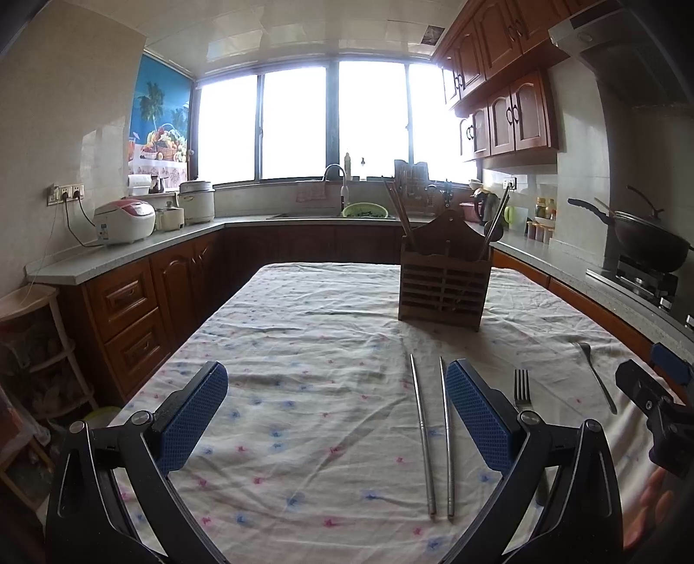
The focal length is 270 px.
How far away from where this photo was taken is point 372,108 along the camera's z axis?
193.2 centimetres

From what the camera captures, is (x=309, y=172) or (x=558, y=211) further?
(x=309, y=172)

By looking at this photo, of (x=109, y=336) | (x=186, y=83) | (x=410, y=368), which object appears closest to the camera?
(x=410, y=368)

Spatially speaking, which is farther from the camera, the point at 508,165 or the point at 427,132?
the point at 427,132

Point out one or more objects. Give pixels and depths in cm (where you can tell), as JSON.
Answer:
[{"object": "fork", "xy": [522, 388], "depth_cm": 24.3}, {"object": "wooden utensil holder", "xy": [443, 284], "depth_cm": 39.1}, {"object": "table", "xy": [304, 347], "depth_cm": 35.5}, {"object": "sink", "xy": [338, 213]}]

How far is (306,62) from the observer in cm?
177.1

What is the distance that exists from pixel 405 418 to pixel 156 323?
1119mm

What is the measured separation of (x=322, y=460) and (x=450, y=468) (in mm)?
107

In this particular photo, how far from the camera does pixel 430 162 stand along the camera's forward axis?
2.029 metres

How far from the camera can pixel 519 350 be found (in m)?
0.321

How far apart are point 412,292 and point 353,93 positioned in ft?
7.349

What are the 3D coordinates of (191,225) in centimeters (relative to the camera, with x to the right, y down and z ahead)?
(-91.0, -37.9, 150.8)

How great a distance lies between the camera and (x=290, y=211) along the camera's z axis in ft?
6.739

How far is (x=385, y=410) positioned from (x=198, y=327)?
1.342 metres

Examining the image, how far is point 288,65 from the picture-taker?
1.786 metres

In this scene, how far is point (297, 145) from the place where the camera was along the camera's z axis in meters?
2.086

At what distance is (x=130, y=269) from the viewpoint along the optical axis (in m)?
0.806

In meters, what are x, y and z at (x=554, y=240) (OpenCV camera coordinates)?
(0.982, -0.199, 0.880)
